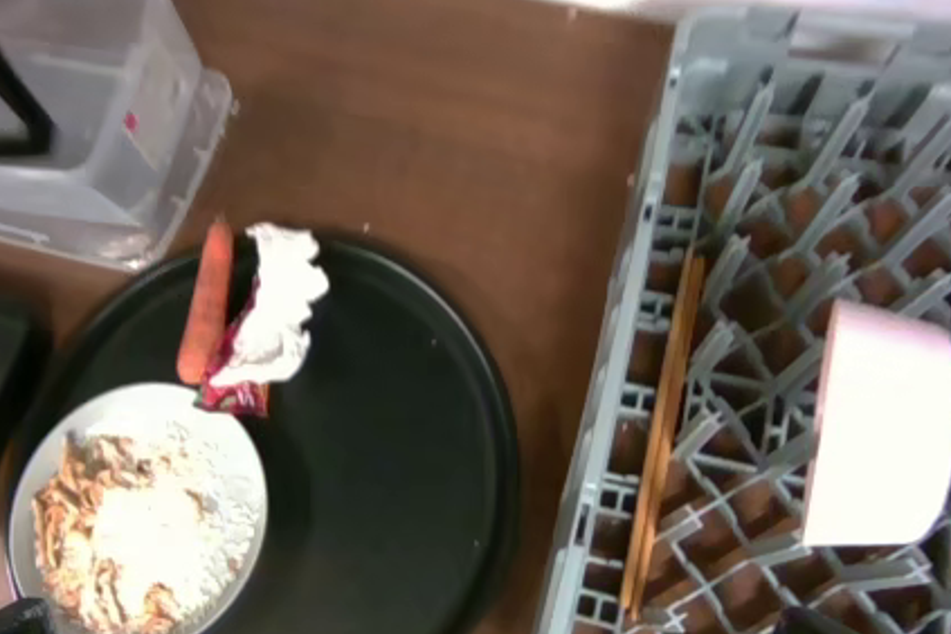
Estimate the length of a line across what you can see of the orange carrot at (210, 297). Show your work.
Real span ≈ 12.1 cm
Opposite edges: (191, 382), (228, 224)
Span in pixels = √((228 − 191)² + (382 − 224)²) = 162 px
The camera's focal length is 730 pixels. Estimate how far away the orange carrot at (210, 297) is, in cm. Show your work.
Depth = focal length × real span / span in pixels = 730 × 12.1 / 162 = 54.5 cm
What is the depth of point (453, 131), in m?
0.584
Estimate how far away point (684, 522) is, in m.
0.441
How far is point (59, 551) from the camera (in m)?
0.504
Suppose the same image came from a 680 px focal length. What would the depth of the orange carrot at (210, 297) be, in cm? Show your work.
Depth = focal length × real span / span in pixels = 680 × 12.1 / 162 = 50.8 cm
